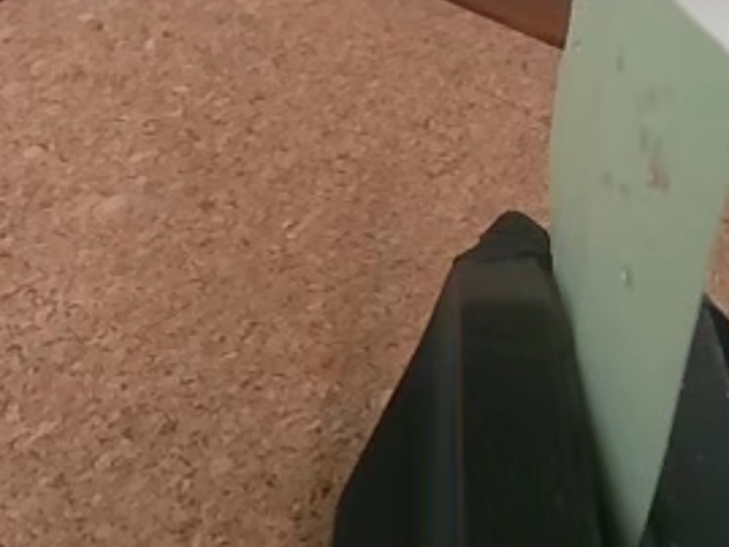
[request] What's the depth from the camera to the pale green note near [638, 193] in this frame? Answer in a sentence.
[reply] The depth is 66 millimeters.
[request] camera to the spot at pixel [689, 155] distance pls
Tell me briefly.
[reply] 59 millimeters, roughly.
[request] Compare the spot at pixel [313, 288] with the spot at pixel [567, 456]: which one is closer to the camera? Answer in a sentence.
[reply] It's the spot at pixel [567, 456].
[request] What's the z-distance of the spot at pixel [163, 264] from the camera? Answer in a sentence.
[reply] It's 186 millimeters away.
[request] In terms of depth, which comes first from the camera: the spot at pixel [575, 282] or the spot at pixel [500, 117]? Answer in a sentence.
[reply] The spot at pixel [575, 282] is the nearer one.
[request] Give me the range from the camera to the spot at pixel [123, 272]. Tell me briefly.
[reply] Roughly 185 millimeters from the viewpoint.
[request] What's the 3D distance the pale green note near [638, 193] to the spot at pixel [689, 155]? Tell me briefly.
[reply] Roughly 7 millimeters.
